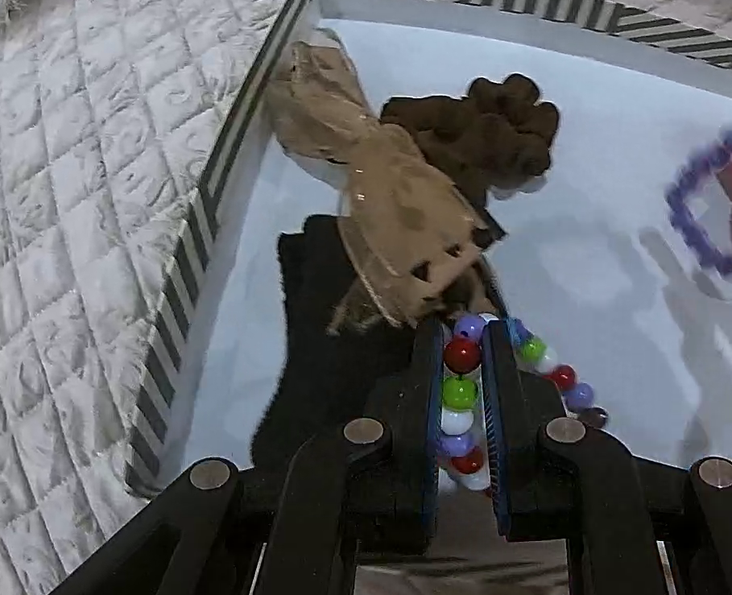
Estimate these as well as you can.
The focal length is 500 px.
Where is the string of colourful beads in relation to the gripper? Part of the bead string is between the gripper's two jaws.
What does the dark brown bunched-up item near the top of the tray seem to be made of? Soft fabric
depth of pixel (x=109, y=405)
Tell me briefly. 17.3cm from the camera.
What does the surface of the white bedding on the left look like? It is quilted, with stitched lines forming a diamond pattern.
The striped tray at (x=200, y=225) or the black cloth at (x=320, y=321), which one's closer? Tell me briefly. The black cloth, by the look of it.
